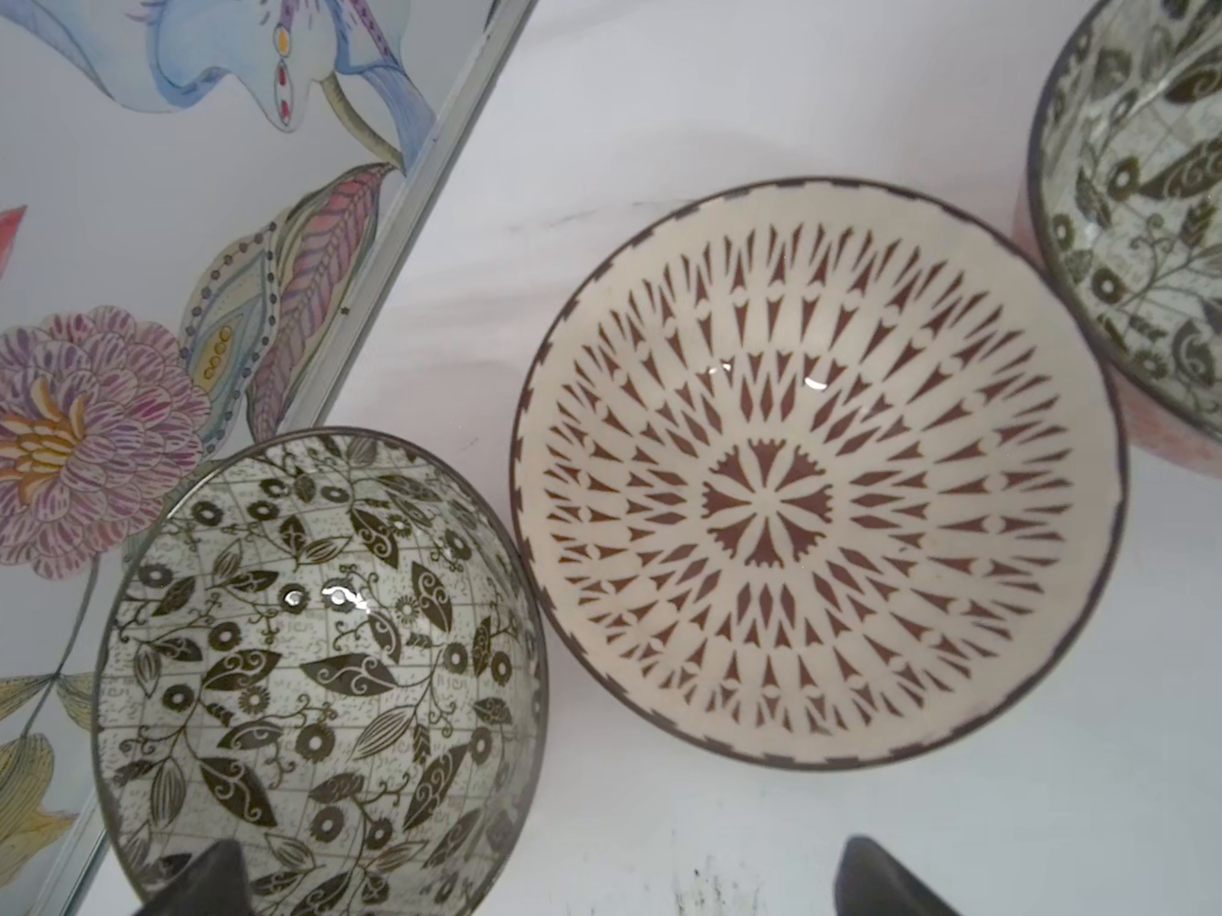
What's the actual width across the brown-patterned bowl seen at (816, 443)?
It's about 0.113 m across.

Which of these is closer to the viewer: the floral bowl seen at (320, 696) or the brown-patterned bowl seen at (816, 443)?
Going with the brown-patterned bowl.

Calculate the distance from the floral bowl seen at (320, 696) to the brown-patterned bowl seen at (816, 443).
0.159 m

